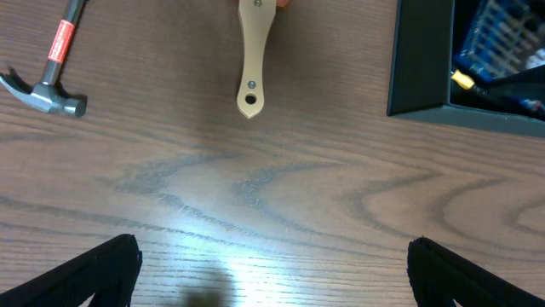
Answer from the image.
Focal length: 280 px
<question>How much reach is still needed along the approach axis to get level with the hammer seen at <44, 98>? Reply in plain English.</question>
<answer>Projected onto the approach axis, the distance from the fingertips to the hammer seen at <44, 98> comes to 15.2 centimetres.</answer>
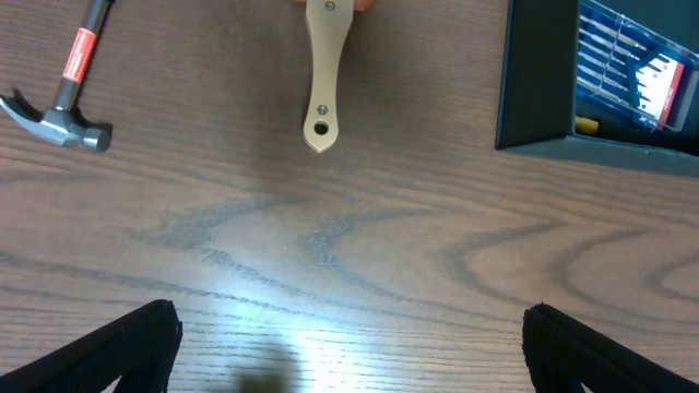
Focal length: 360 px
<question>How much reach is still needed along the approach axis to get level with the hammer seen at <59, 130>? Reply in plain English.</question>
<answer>Projected onto the approach axis, the distance from the fingertips to the hammer seen at <59, 130> comes to 15.2 centimetres.</answer>
